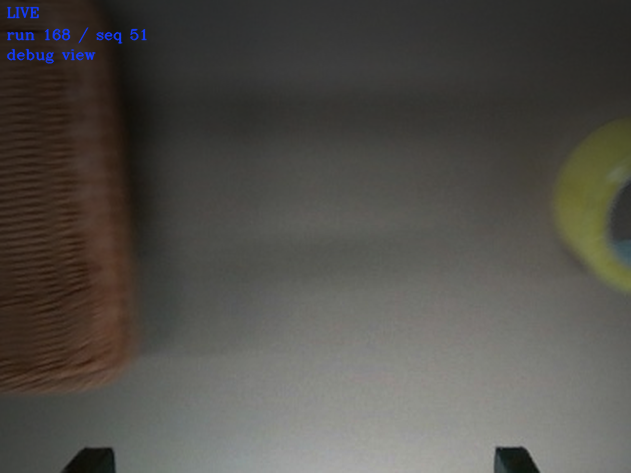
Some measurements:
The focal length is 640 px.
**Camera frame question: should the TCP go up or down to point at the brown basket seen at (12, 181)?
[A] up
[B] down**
A

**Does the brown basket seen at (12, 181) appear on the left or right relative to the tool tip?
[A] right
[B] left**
B

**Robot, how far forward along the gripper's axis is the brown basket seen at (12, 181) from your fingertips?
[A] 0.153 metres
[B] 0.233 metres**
B

